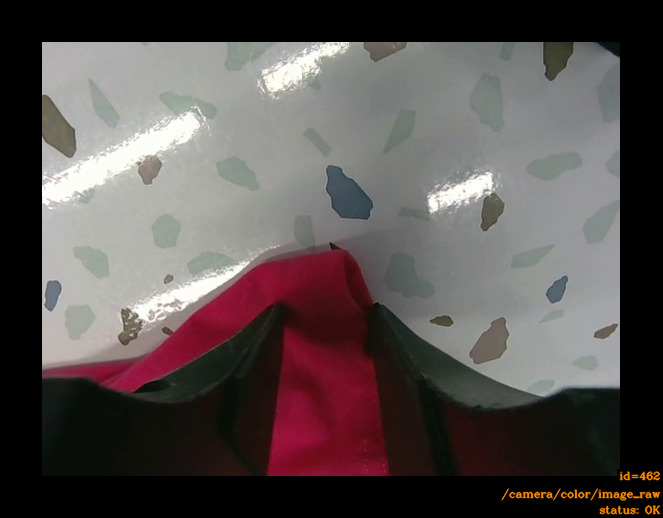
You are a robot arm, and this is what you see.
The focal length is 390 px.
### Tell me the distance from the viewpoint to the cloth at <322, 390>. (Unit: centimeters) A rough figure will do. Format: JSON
{"value_cm": 16}

